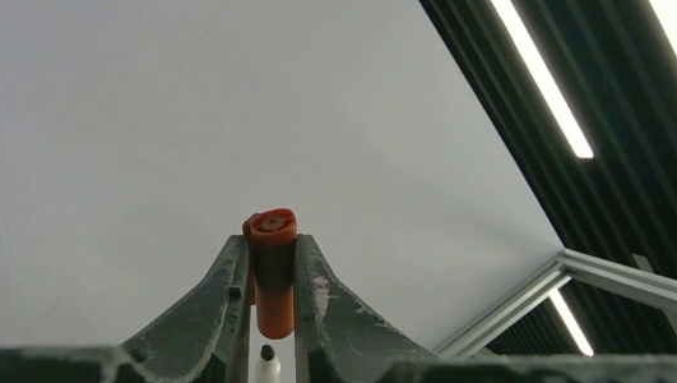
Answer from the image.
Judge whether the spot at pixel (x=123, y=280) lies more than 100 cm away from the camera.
No.
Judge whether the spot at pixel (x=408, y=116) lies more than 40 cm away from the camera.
Yes.
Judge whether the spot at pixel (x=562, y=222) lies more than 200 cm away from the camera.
Yes.
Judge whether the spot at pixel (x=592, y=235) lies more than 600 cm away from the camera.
No.
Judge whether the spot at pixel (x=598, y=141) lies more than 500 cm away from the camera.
No.
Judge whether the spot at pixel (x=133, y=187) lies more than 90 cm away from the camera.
No.
